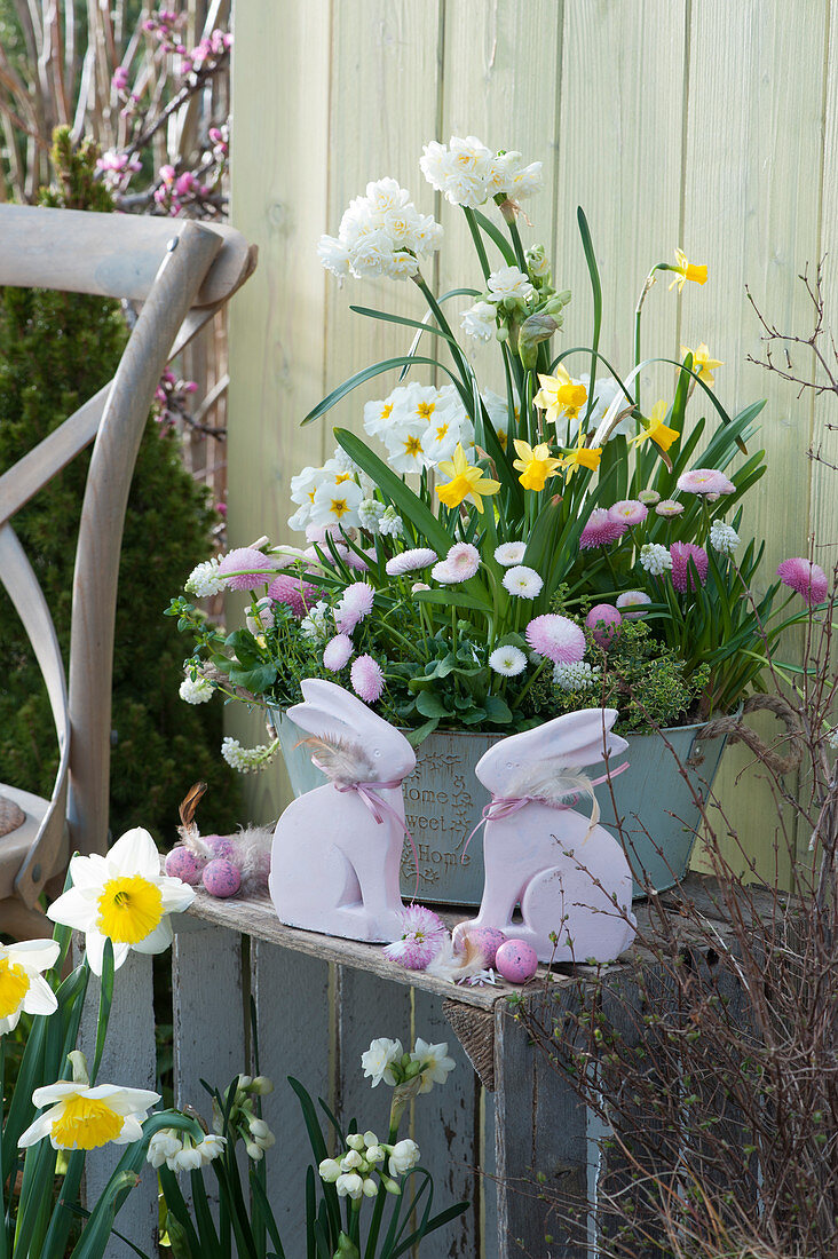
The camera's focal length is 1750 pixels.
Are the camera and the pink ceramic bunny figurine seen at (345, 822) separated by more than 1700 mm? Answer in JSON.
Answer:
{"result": false}
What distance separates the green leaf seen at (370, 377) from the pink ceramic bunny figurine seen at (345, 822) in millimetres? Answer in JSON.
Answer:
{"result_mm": 372}
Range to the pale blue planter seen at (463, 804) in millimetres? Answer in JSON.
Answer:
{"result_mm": 1190}
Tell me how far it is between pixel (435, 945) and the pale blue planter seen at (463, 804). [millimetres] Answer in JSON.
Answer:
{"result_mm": 106}
